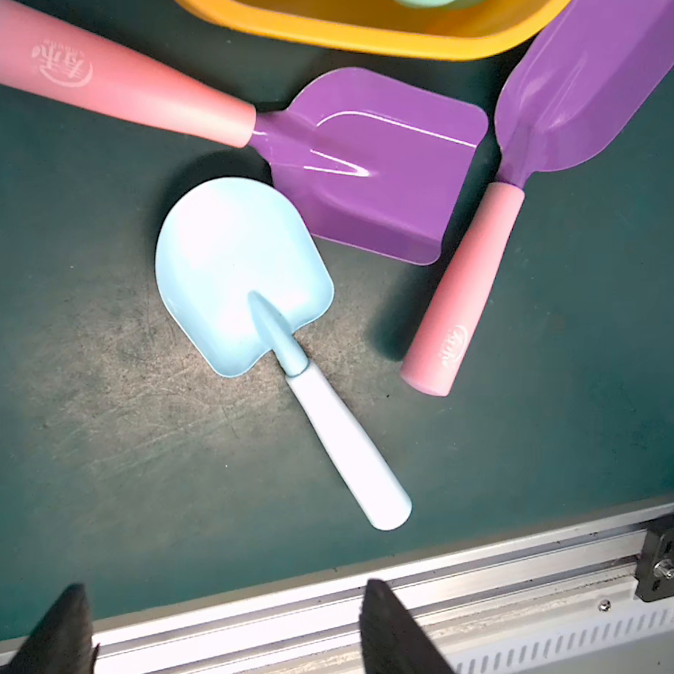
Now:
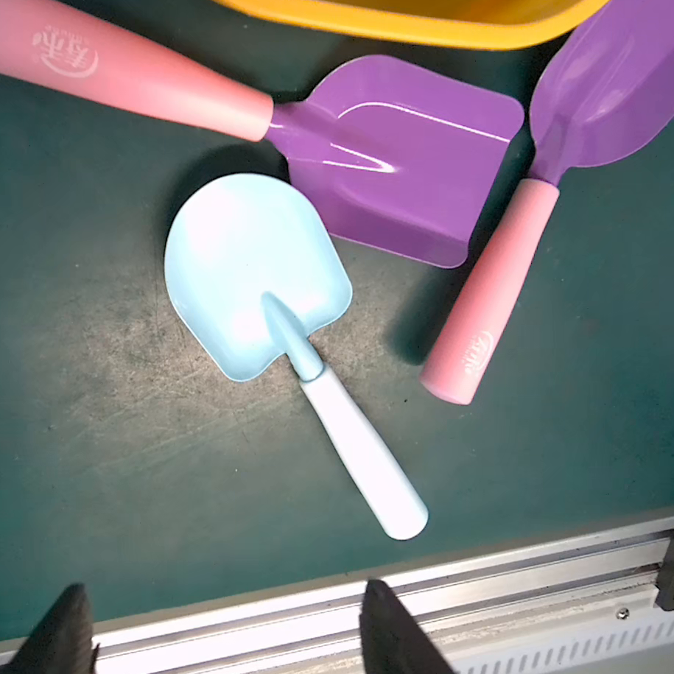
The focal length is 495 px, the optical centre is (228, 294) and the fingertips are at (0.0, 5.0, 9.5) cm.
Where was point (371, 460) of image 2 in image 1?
[356, 453]
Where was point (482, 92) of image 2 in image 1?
[449, 101]
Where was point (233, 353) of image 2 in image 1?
[222, 349]
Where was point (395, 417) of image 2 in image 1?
[378, 411]
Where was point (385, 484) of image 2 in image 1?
[371, 477]
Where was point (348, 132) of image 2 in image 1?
[327, 138]
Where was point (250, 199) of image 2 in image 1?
[236, 201]
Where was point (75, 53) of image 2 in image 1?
[71, 65]
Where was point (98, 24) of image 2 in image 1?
[92, 38]
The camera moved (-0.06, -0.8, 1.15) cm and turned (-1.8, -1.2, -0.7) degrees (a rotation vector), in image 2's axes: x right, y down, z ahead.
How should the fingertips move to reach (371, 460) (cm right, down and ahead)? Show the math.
In image 1: (356, 453)
Lens distortion: small
With the camera's turn undone = (356, 453) rotated by (1.8, 1.2, 0.7) degrees = (364, 438)
Shift in y = 438 - 460 = -22 px
Pixels from centre = 438 - 294 = 144 px
Depth = (focal length · move down - pixels from centre · move ahead) / shift = (495 · (-0.8) - 144 · 1.15) / (-22) = (-396 - 165.6) / (-22) = -561.6 / (-22) = 25.5 cm
Right of the camera ≈ 7.4 cm
Down from the camera ≈ 8.0 cm
Offset = (right, down, depth) - fingertips = (7.4, 8.0, 25.5) - (0.0, 5.0, 9.5) = (7.4, 3.0, 16.0) cm
Would the fingertips close on that exact spot? no
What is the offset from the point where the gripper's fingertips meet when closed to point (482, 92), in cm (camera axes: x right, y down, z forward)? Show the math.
In image 1: (449, 101)
Lens distortion: small
With the camera's turn undone = (449, 101) rotated by (1.8, 1.2, 0.7) degrees = (467, 84)
Shift in x = 467 - 482 = -15 px
Pixels from centre = 467 - 228 = 239 px
Depth = (focal length · move right - pixels from centre · move ahead) / shift = (495 · (-0.06) - 239 · 1.15) / (-15) = (-29.7 - 274.85) / (-15) = -304.55 / (-15) = 20.3 cm
Right of the camera ≈ 10.4 cm
Down from the camera ≈ -7.8 cm
Offset = (right, down, depth) - fingertips = (10.4, -7.8, 20.3) - (0.0, 5.0, 9.5) = (10.4, -12.8, 10.8) cm
Would the fingertips close on that exact spot? no
